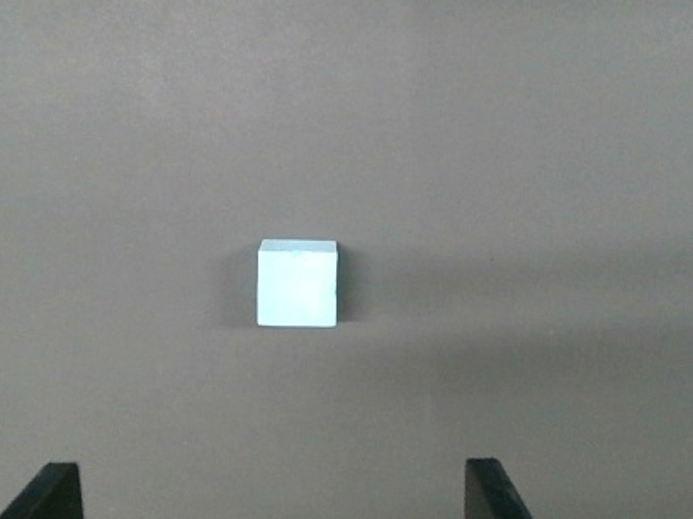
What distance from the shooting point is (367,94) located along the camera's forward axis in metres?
0.537

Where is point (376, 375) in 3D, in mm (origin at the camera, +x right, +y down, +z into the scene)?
(26, 103, 585)

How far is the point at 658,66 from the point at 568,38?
77 millimetres

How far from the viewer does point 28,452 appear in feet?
1.950

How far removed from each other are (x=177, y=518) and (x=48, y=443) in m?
0.138

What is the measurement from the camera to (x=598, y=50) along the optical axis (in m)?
0.533

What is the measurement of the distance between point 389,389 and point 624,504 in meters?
0.243

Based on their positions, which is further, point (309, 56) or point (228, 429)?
point (228, 429)

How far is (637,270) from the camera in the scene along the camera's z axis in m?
0.569

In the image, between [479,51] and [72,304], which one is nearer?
[479,51]

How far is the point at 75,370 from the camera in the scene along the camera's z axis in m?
0.580

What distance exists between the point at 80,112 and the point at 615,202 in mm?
452

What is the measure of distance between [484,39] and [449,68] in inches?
1.41

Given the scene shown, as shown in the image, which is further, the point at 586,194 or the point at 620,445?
the point at 620,445

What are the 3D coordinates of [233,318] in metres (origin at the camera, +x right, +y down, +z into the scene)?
(-0.099, 0.051, 0.572)

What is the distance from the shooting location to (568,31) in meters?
0.530

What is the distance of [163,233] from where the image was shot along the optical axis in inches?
21.93

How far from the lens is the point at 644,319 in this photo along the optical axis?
57.8cm

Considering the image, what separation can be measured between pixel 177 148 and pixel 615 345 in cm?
41.2

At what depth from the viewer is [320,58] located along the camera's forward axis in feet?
1.742

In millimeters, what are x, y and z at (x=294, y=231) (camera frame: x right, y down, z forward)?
(-44, -24, 559)
